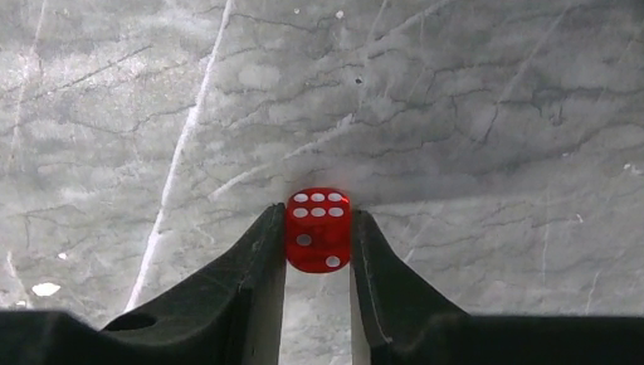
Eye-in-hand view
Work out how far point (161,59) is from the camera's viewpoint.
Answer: 0.134 m.
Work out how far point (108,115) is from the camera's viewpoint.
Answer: 0.142 m.
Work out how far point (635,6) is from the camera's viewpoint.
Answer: 0.131 m.
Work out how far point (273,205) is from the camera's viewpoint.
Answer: 0.146 m.
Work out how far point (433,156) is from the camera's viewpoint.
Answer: 0.153 m.
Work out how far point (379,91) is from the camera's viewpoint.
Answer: 0.141 m.
